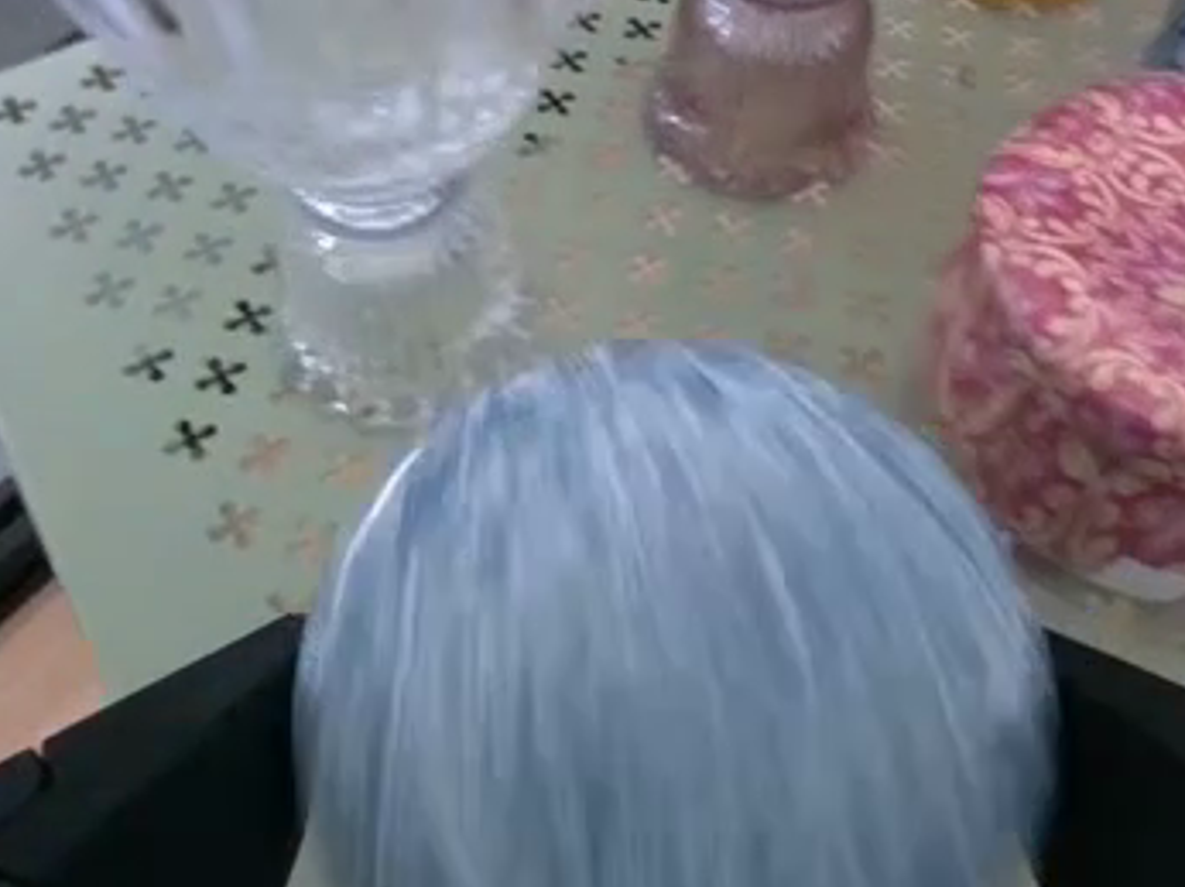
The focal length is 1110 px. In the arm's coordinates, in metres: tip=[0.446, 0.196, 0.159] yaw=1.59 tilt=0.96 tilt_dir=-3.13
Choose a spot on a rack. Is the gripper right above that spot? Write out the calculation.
Rack: at (128, 292)
Spot straight below the gripper: (650, 666)
Error right in the image ≈ -0.074 m
Error up in the image ≈ 0.071 m
Image right, in the arm's axes = (cos(yaw), sin(yaw)) = (cos(1.59), sin(1.59)) = (-0.019, 1.000)
Image up, in the arm's axes = (-sin(yaw), cos(yaw)) = (-1.000, -0.019)
Move = error right * image right + error up * image up = -0.074 * (-0.019, 1.000) + 0.071 * (-1.000, -0.019) = (-0.070, -0.075) m
New position = tip + move = (0.446, 0.196) + (-0.070, -0.075) = (0.376, 0.121) m
Distance to move = sqrt((-0.070)^2 + (-0.075)^2) = 0.103 m
Lined up (within 0.02 m)? 0.103 >= 0.02, so no
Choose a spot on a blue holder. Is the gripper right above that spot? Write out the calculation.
Blue holder: at (679, 755)
Spot straight below the gripper: (650, 666)
Error right in the image ≈ -0.001 m
Error up in the image ≈ -0.018 m
Image right, in the arm's axes = (cos(yaw), sin(yaw)) = (cos(1.59), sin(1.59)) = (-0.019, 1.000)
Image up, in the arm's axes = (-sin(yaw), cos(yaw)) = (-1.000, -0.019)
Move = error right * image right + error up * image up = -0.001 * (-0.019, 1.000) + (-0.018) * (-1.000, -0.019) = (0.018, -0.001) m
New position = tip + move = (0.446, 0.196) + (0.018, -0.001) = (0.464, 0.195) m
Distance to move = sqrt(0.018^2 + (-0.001)^2) = 0.018 m
Lined up (within 0.02 m)? 0.018 < 0.02, so yes
